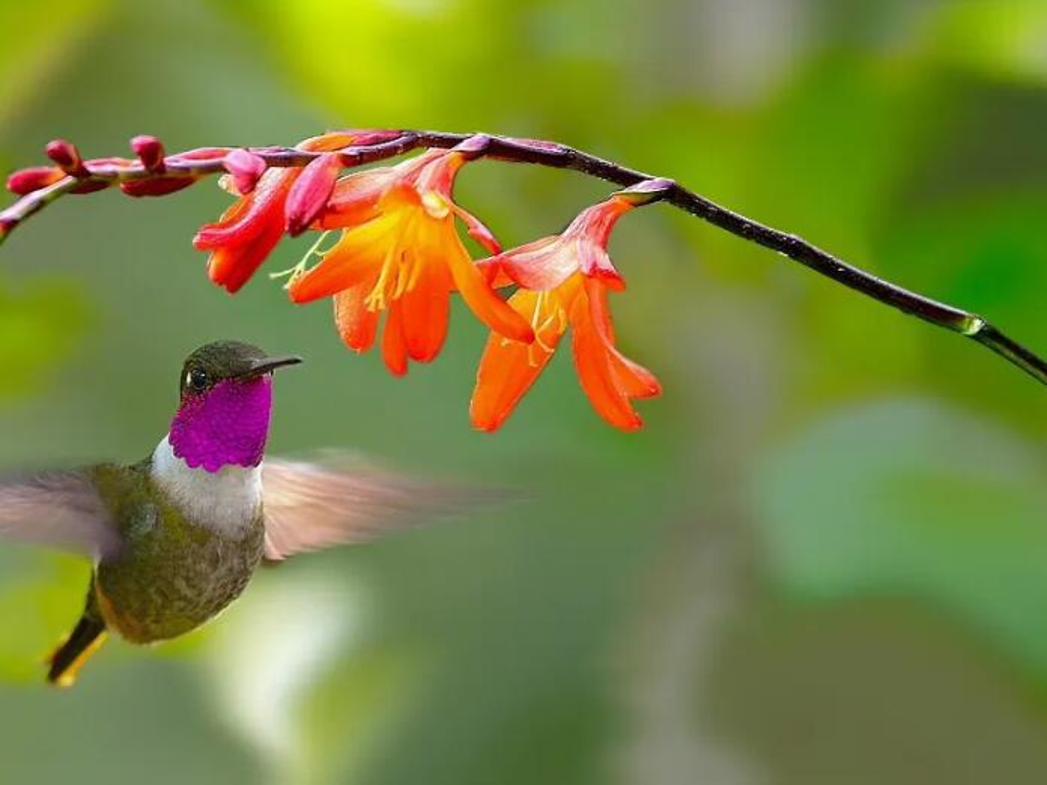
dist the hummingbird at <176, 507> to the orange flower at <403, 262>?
73 millimetres
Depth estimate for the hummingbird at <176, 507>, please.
403 millimetres
